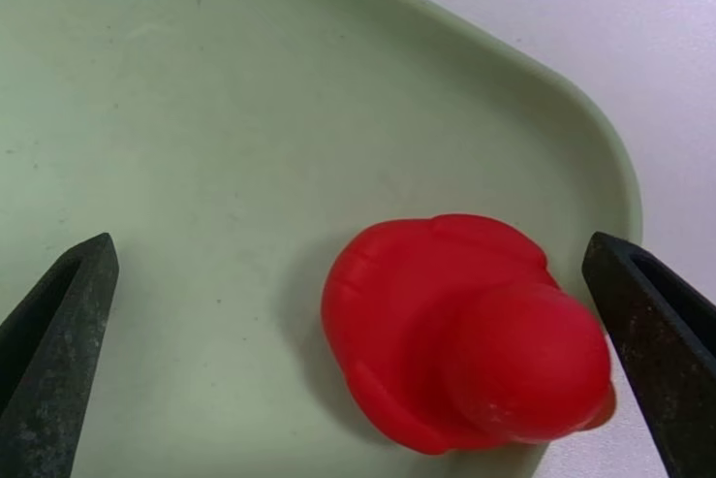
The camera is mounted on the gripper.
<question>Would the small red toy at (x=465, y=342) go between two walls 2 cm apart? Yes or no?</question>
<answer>no</answer>
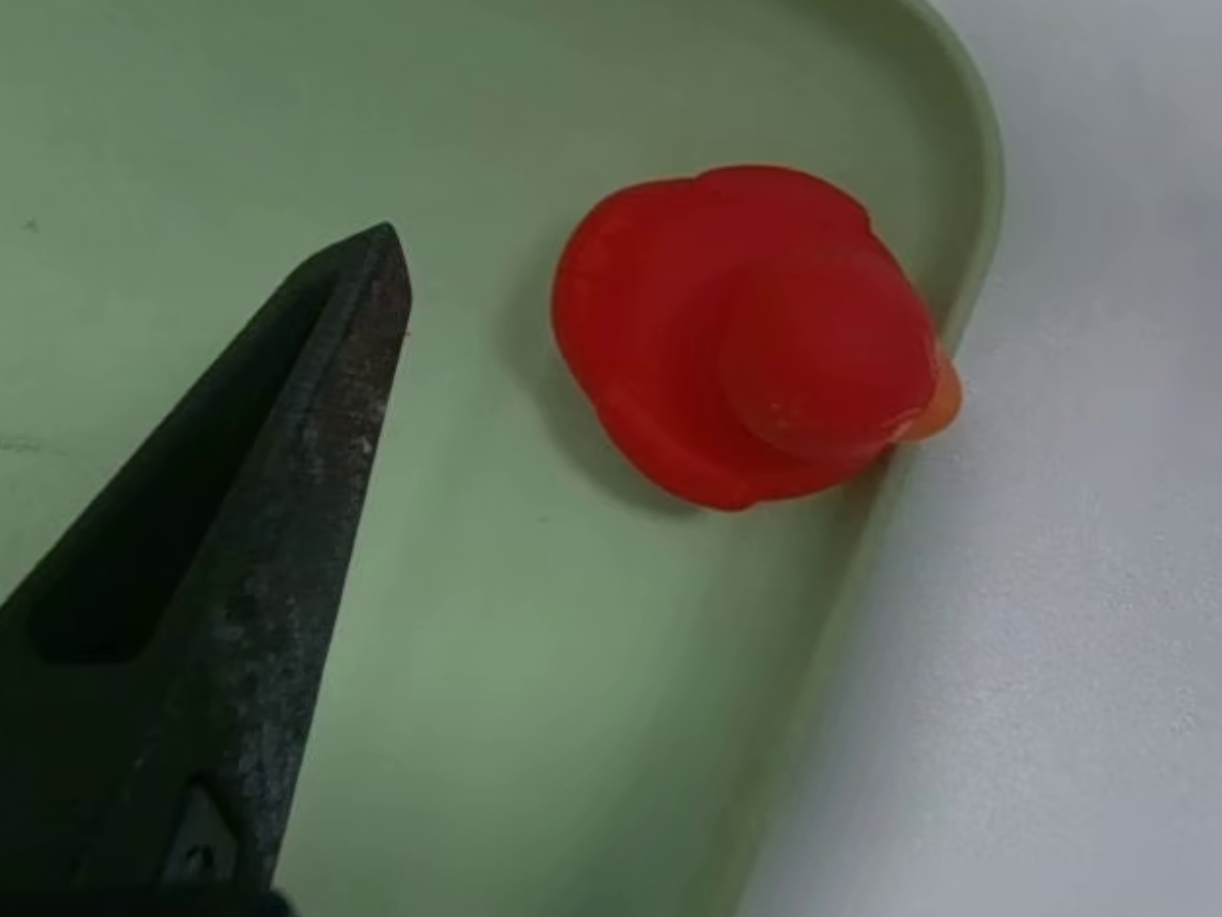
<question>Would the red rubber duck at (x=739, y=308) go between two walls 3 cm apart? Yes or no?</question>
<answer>no</answer>
